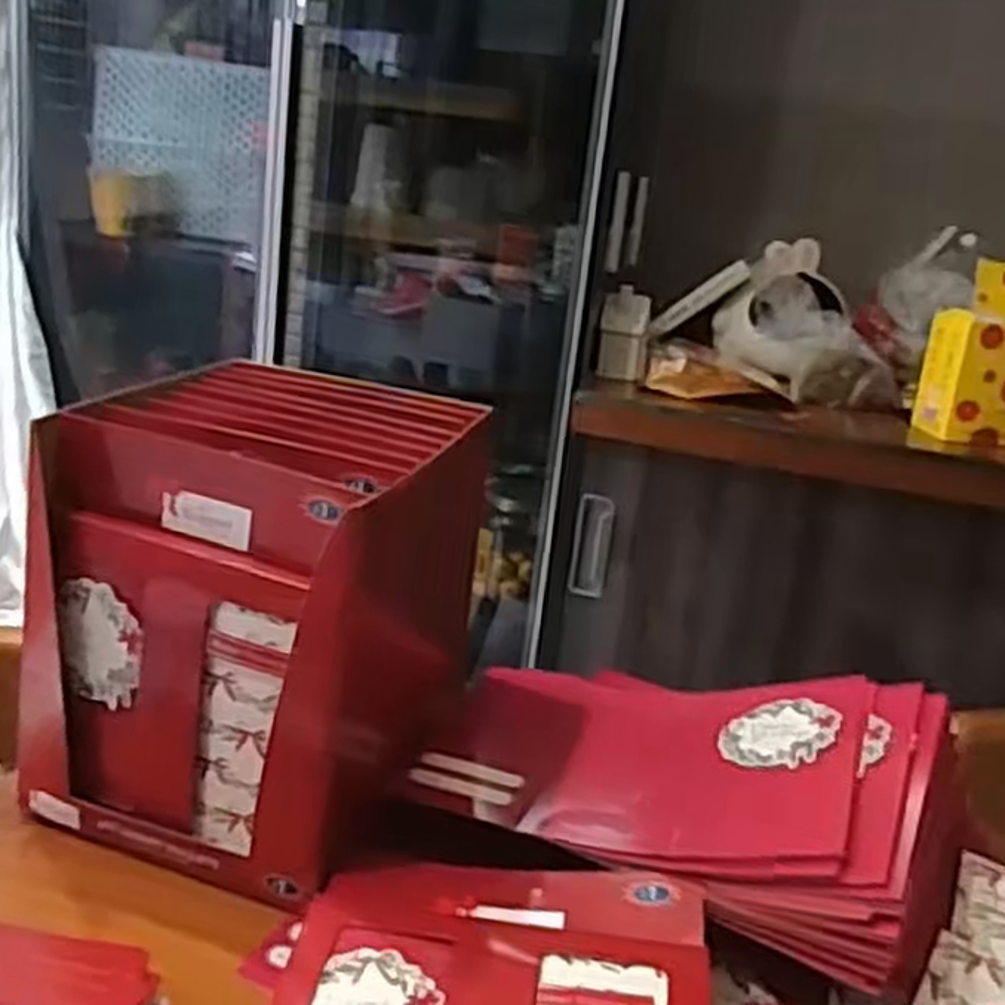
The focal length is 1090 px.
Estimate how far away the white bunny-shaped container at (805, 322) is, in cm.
137.5
